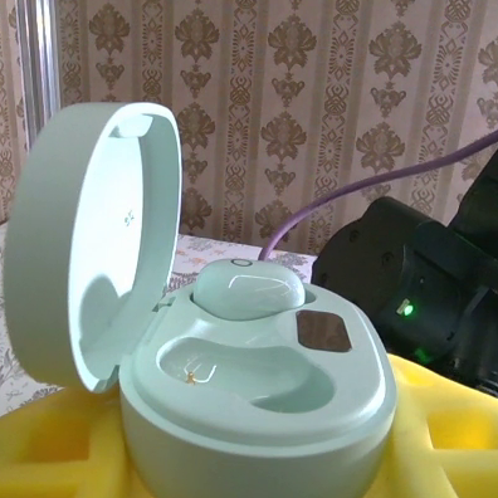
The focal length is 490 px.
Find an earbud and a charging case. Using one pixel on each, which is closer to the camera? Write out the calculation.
Earbud: pixel (235, 289), depth ≈ 8.7 cm
Charging case: pixel (265, 411), depth ≈ 5.7 cm
Compare the depths: 5.7 < 8.7
Closer to the camera: charging case
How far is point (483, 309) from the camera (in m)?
0.260
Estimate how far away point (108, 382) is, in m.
0.067
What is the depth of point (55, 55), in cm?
77.8
